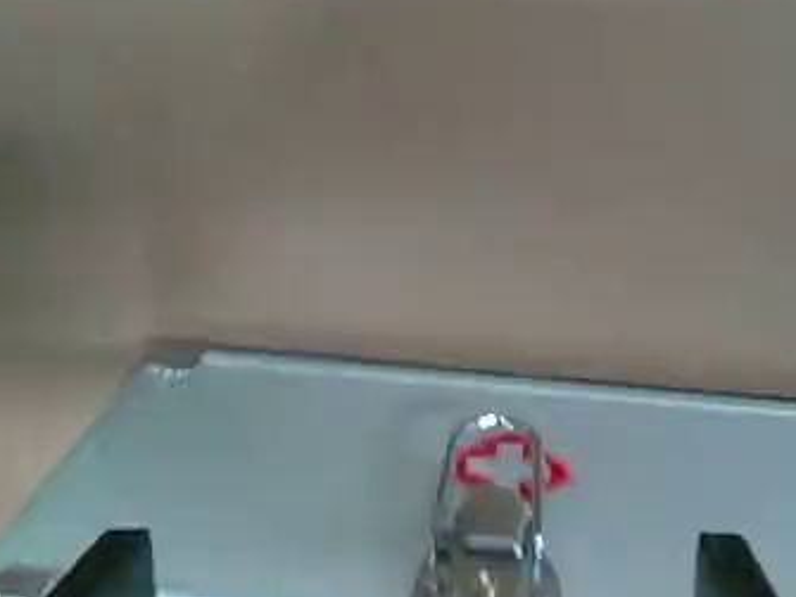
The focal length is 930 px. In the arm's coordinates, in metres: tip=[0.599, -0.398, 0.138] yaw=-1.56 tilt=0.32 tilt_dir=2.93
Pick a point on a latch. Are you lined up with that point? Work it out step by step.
Latch: at (490, 541)
Spot straight below the gripper: (491, 221)
Error right in the image ≈ 0.006 m
Error up in the image ≈ -0.042 m
Image right, in the arm's axes = (cos(yaw), sin(yaw)) = (cos(-1.56), sin(-1.56)) = (0.011, -1.000)
Image up, in the arm's axes = (-sin(yaw), cos(yaw)) = (1.000, 0.011)
Move = error right × image right + error up × image up = 0.006 × (0.011, -1.000) + (-0.042) × (1.000, 0.011) = (-0.042, -0.006) m
Goal = tip + move = (0.599, -0.398) + (-0.042, -0.006) = (0.557, -0.404) m
Length of the move = √((-0.042)² + (-0.006)²) = 0.042 m
Lined up (within 0.02 m)? 0.042 ≥ 0.02, so no
